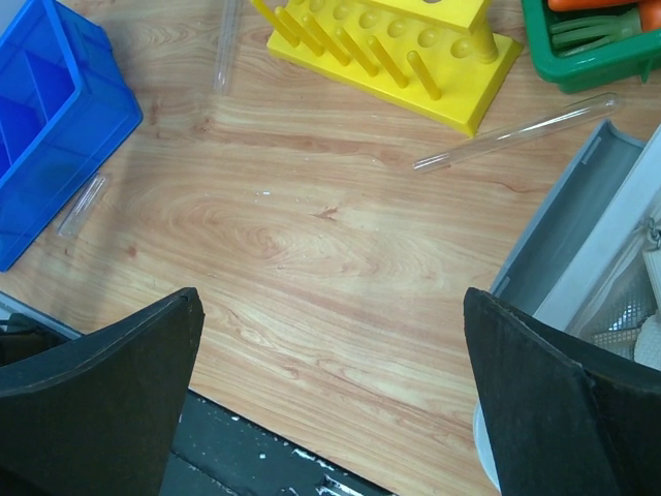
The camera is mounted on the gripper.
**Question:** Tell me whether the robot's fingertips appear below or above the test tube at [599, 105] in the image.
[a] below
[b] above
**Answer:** a

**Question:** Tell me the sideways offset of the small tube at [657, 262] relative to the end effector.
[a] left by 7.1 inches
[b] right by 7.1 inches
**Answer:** b

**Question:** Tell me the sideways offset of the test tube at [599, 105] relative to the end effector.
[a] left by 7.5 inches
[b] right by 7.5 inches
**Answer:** b

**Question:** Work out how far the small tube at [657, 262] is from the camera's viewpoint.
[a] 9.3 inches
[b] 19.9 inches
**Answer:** a

